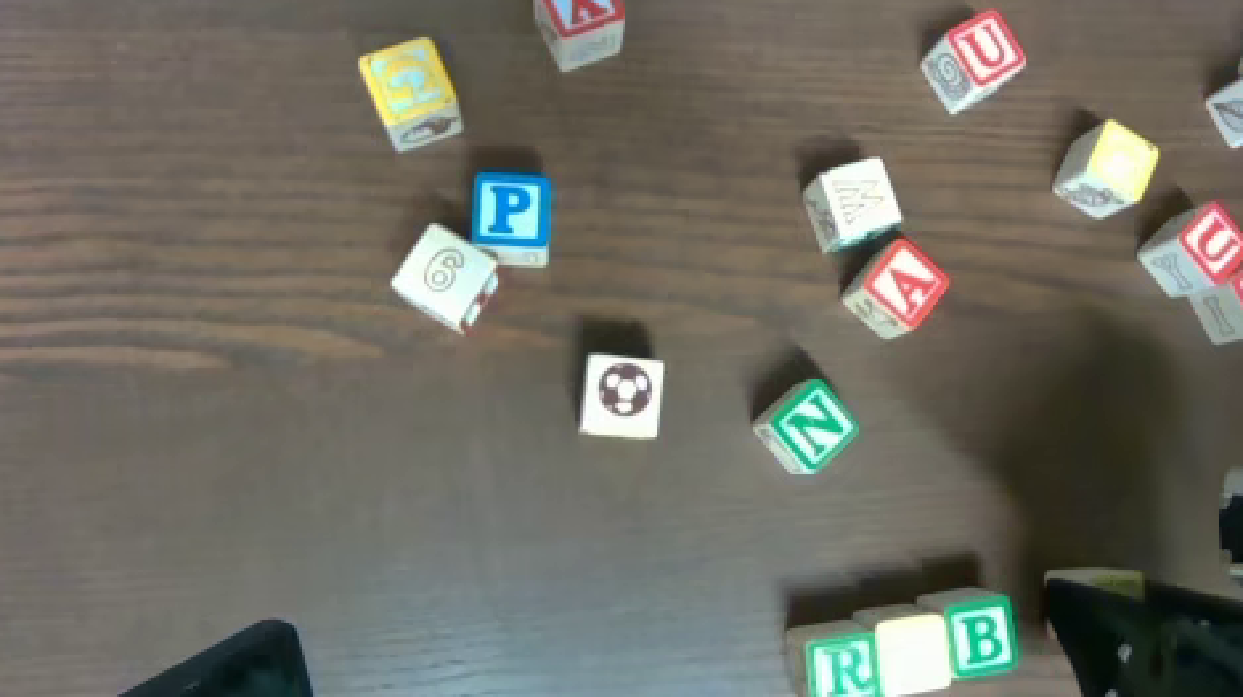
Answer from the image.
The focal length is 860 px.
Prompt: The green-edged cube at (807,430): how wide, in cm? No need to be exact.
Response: Around 3 cm.

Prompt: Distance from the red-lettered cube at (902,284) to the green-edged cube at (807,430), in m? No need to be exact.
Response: Around 0.08 m.

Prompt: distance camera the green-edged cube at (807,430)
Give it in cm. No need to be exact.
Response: Around 35 cm.

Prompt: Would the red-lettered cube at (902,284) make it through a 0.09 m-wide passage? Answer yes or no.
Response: Yes.

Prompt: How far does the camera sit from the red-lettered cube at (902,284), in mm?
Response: Around 367 mm.

